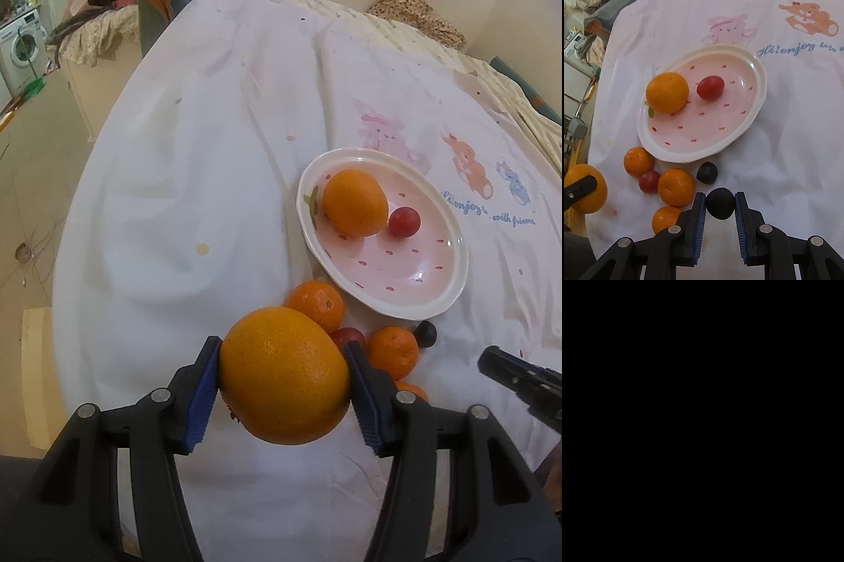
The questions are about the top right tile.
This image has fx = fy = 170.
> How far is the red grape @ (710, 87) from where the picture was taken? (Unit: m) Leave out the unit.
0.209
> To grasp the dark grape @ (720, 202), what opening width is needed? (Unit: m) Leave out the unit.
0.022
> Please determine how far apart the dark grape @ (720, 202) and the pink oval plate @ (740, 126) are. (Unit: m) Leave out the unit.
0.092
